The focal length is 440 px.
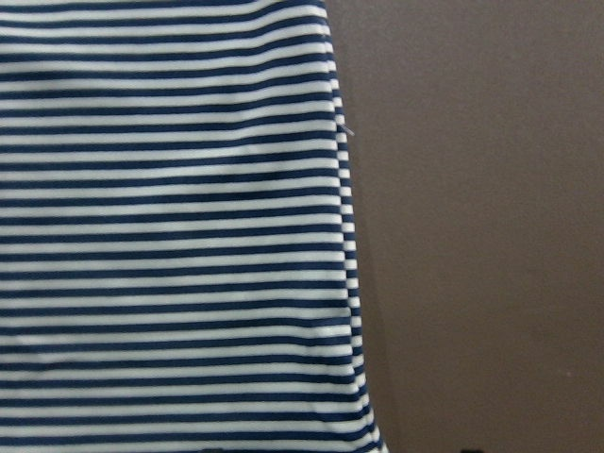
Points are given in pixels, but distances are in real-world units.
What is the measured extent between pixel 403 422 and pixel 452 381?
0.023 metres

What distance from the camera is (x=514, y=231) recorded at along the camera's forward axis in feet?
0.529

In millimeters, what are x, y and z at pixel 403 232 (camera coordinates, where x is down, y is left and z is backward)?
(3, -37, -160)

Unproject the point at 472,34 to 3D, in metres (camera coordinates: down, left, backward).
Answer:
(-0.071, -0.063, -0.163)

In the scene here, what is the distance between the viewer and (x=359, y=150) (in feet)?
0.526

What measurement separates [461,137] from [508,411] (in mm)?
101

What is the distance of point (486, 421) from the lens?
0.513 feet

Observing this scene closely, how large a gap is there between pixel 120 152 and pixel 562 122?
0.165 meters

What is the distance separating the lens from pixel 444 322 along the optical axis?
6.25 inches

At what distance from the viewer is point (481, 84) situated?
6.40 inches

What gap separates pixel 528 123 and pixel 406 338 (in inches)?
3.63

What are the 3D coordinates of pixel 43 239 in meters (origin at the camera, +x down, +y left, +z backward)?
(0.005, 0.094, -0.158)

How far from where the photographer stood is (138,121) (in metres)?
0.163

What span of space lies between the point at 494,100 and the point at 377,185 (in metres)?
0.054

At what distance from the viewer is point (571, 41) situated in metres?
0.164

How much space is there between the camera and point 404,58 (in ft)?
0.529

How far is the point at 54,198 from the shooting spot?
0.160m

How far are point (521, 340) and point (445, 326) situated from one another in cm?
2.8
